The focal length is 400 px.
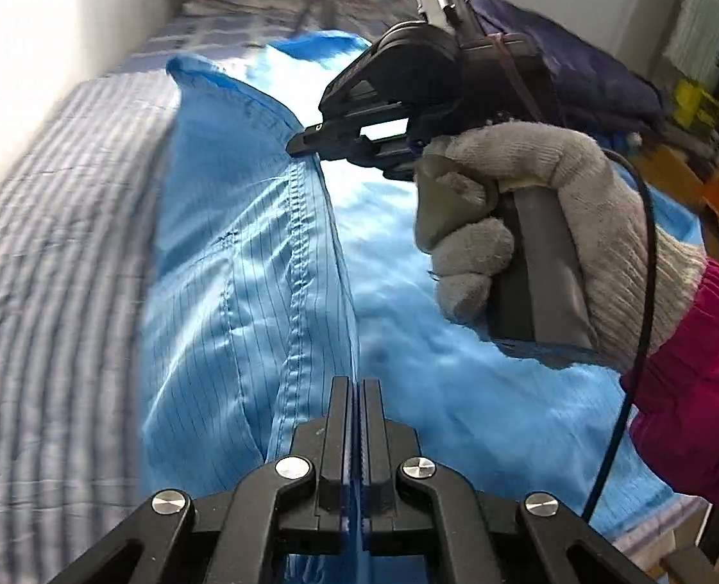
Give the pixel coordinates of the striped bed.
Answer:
(31, 283)

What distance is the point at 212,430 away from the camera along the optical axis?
15.4 cm

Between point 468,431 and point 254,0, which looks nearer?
point 468,431

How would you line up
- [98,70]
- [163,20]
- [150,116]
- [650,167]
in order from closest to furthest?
[150,116] < [98,70] < [163,20] < [650,167]

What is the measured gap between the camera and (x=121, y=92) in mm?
475

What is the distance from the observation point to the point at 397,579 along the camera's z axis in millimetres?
164

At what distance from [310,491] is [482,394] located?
19.6 centimetres

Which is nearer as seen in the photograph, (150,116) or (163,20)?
(150,116)

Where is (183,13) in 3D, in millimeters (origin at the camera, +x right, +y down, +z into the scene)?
(-549, -879, 930)

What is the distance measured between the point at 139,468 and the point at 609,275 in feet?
0.821

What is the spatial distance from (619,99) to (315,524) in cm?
62.9

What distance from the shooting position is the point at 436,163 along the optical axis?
150mm

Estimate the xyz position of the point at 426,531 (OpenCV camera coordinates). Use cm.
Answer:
(1.3, 4.4, 6.3)

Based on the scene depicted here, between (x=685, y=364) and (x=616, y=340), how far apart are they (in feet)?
0.128

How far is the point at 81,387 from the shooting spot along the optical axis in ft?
0.677

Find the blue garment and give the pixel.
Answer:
(236, 295)

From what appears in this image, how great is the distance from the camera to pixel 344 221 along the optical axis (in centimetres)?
32.4

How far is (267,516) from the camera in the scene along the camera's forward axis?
0.197 feet

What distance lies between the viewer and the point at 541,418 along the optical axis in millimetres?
238
